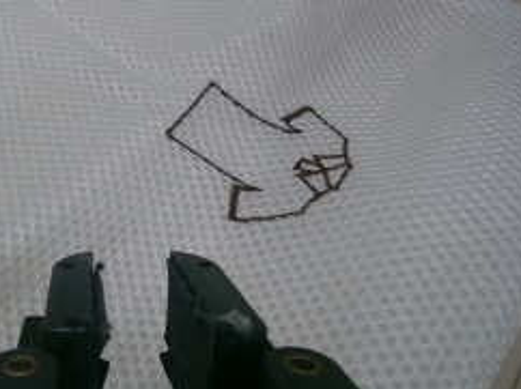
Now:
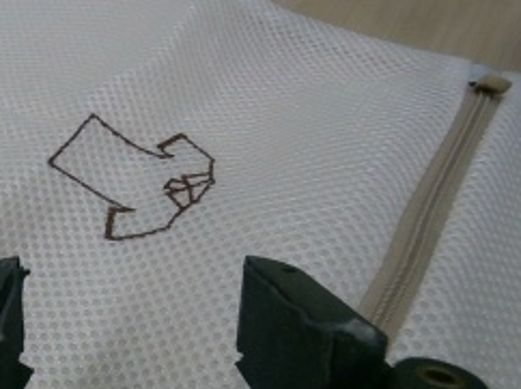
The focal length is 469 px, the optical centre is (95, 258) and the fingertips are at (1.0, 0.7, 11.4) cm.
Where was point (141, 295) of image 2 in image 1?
[273, 283]
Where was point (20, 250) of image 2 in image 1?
[140, 227]
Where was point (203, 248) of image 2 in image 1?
[346, 239]
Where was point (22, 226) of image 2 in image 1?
[141, 201]
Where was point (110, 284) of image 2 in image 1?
[237, 270]
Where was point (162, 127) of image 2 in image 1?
[287, 98]
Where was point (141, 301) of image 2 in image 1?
[273, 290]
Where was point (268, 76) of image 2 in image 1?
[400, 43]
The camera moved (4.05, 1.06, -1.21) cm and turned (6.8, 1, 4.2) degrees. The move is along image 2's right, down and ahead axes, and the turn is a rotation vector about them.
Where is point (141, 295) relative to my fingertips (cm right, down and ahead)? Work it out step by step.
In image 1: (273, 283)
Lens distortion: small
Without the rotation = (273, 283) rotated by (-6.8, -1, -4.2) degrees = (269, 326)
Disparity in x = 269 - 141 = 128 px
Pixels from centre = 269 - 95 = 174 px
Depth = (focal length * move right - pixels from centre * move ahead) / disparity = (469 * 4.05 - 174 * (-1.21)) / 128 = (1899.45 - (-210.54)) / 128 = 2109.99 / 128 = 16.5 cm
Right of the camera = (x - centre x) * depth / focal length = (141 - 95) * 16.5 / 469 = 1.6 cm
Down from the camera = (y - centre y) * depth / focal length = (295 - 258) * 16.5 / 469 = 1.3 cm
From the fingertips = (right, down, depth) - fingertips = (1.6, 1.3, 16.5) - (1.0, 0.7, 11.4) = (0.6, 0.6, 5.1) cm
Between the fingers? no
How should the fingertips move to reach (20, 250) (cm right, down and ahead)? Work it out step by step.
In image 1: (140, 227)
Lens distortion: small
Without the rotation = (140, 227) rotated by (-6.8, -1, -4.2) degrees = (131, 280)
Disparity in x = 131 - 20 = 111 px
Pixels from centre = 131 - 95 = 36 px
Depth = (focal length * move right - pixels from centre * move ahead) / disparity = (469 * 4.05 - 36 * (-1.21)) / 111 = (1899.45 - (-43.56)) / 111 = 1943.01 / 111 = 17.5 cm
Right of the camera = (x - centre x) * depth / focal length = (20 - 95) * 17.5 / 469 = -2.8 cm
Down from the camera = (y - centre y) * depth / focal length = (250 - 258) * 17.5 / 469 = -0.3 cm
From the fingertips = (right, down, depth) - fingertips = (-2.8, -0.3, 17.5) - (1.0, 0.7, 11.4) = (-3.8, -1.0, 6.1) cm
Between the fingers? no
